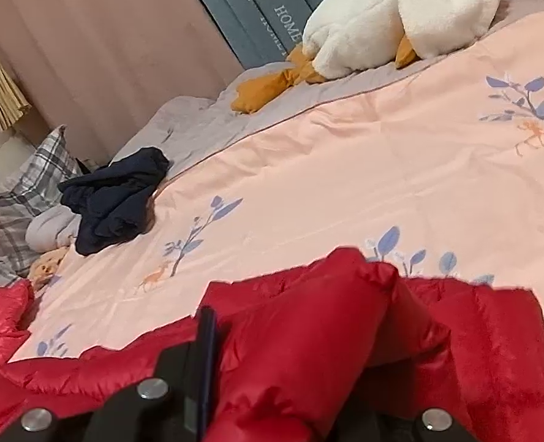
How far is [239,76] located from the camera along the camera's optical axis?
136.5cm

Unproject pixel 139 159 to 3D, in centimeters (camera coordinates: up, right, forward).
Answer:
(14.6, -31.1, 84.3)

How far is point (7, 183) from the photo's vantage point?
3.736 ft

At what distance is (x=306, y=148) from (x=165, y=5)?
0.990m

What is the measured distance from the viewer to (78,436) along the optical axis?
65mm

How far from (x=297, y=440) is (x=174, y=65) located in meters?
1.532

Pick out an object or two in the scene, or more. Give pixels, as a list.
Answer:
- jacket (476, 341)

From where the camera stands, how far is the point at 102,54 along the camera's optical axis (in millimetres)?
1372

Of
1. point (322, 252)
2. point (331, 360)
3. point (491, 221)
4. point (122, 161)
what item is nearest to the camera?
point (331, 360)

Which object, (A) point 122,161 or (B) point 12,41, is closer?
(A) point 122,161

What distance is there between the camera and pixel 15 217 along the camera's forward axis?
3.413ft

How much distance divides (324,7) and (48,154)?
45.56 inches

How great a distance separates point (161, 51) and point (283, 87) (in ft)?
2.160

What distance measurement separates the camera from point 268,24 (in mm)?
1273

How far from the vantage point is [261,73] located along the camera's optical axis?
4.112 feet

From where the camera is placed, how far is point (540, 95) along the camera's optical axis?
0.433 meters

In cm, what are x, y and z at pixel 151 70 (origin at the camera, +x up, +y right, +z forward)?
(62.2, -48.5, 140.4)
